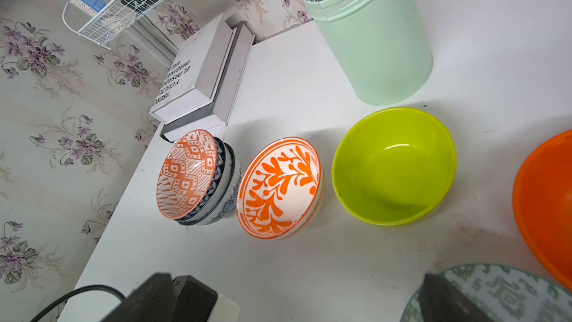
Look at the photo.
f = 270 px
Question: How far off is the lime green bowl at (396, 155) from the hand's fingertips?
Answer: The gap between the jaw tips and the lime green bowl at (396, 155) is about 22.9 cm.

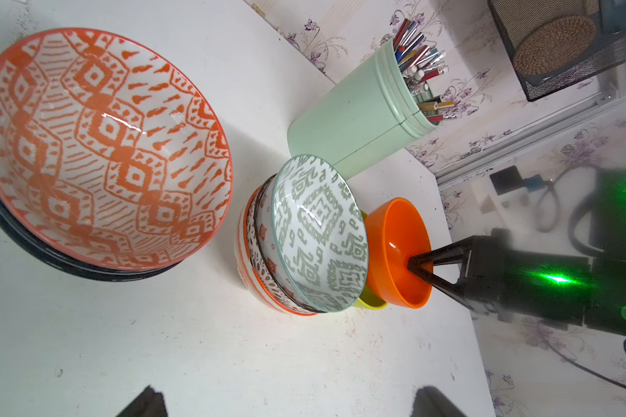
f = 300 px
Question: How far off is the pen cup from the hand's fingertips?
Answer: The gap between the jaw tips and the pen cup is about 28.9 cm.

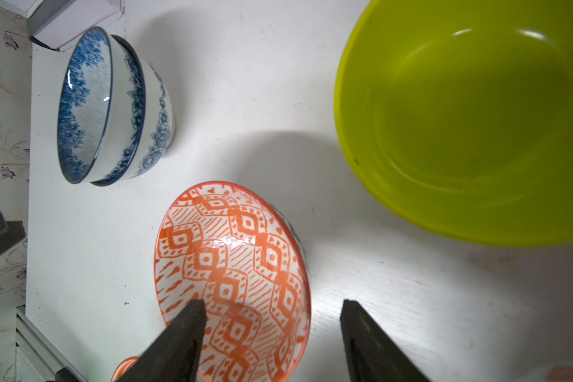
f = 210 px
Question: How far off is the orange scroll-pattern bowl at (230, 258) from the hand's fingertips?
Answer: The gap between the jaw tips and the orange scroll-pattern bowl at (230, 258) is about 8.2 cm.

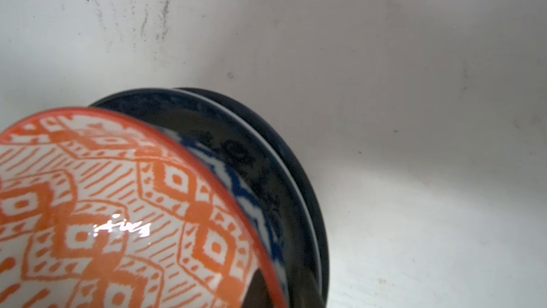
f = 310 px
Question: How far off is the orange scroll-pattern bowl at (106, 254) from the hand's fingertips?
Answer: The gap between the jaw tips and the orange scroll-pattern bowl is about 8.5 cm.

